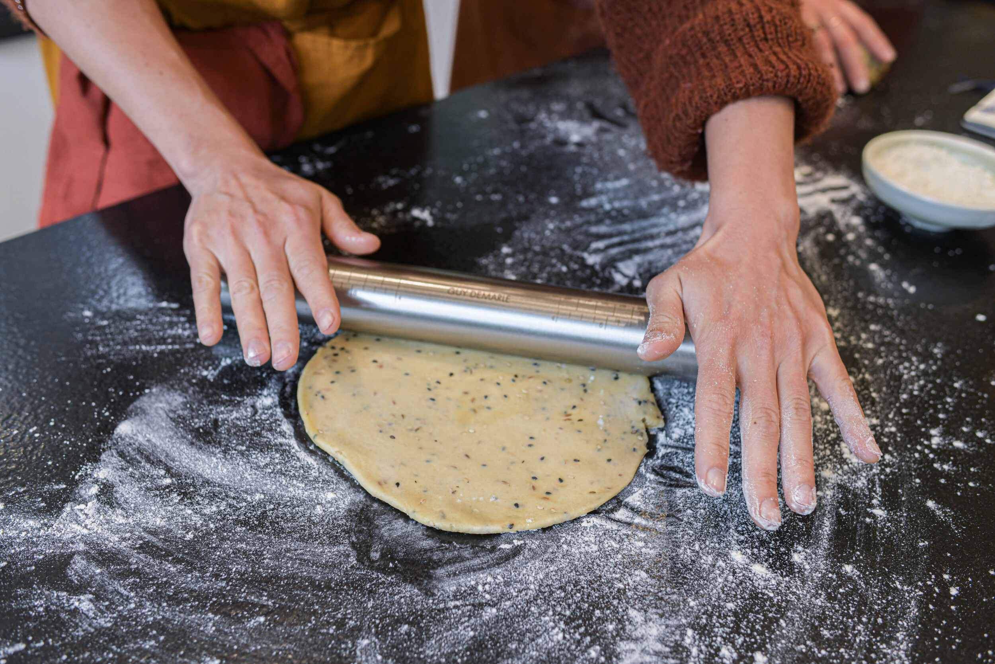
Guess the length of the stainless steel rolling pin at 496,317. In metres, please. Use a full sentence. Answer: End to end, the stainless steel rolling pin at 496,317 spans about 0.281 metres.
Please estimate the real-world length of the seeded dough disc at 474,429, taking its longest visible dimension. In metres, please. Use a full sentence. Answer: Measured along its longest side, the seeded dough disc at 474,429 is about 0.198 metres.
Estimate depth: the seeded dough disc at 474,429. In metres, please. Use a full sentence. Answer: The depth of the seeded dough disc at 474,429 is 0.465 metres.
